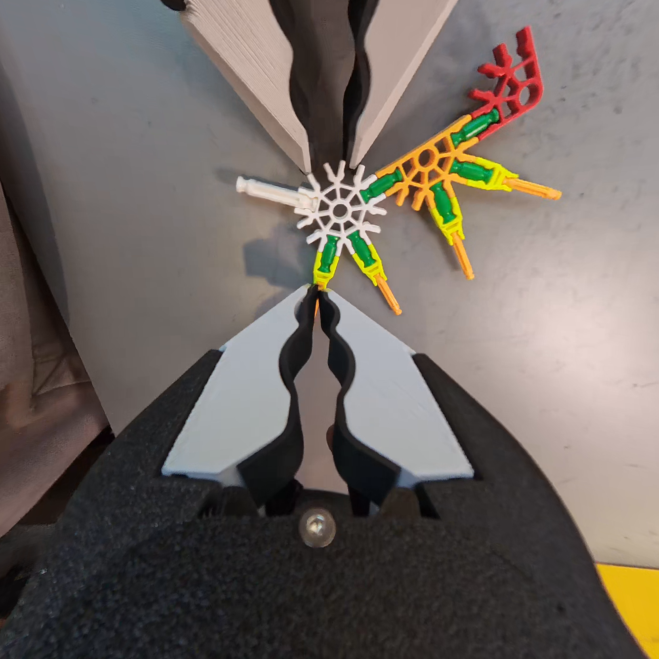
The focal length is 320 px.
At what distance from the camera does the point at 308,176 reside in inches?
5.04

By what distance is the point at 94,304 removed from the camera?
0.498 ft

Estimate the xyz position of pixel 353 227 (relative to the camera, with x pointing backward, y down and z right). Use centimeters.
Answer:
(-13.9, -4.5, 1.0)

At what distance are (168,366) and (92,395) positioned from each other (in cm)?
6.6

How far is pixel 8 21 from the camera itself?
10.3cm

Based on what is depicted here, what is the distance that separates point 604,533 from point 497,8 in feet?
1.128

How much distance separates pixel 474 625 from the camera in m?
0.044

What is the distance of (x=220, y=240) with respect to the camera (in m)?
0.142

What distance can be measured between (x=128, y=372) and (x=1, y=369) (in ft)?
0.169

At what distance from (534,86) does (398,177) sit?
0.056 m

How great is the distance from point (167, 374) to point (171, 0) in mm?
154

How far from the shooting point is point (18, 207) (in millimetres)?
130

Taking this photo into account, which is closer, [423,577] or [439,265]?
[423,577]

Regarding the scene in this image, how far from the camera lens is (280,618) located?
43 mm

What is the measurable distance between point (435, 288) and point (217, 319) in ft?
0.361

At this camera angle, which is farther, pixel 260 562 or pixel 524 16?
pixel 524 16

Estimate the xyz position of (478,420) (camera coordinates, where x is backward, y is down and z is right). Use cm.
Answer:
(-7.7, 2.1, 3.5)

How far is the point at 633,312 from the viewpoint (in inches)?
6.75

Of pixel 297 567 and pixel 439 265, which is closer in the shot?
pixel 297 567

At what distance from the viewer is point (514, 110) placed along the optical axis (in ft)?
0.401

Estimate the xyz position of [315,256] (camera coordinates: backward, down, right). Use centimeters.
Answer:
(-14.8, -3.5, -0.7)
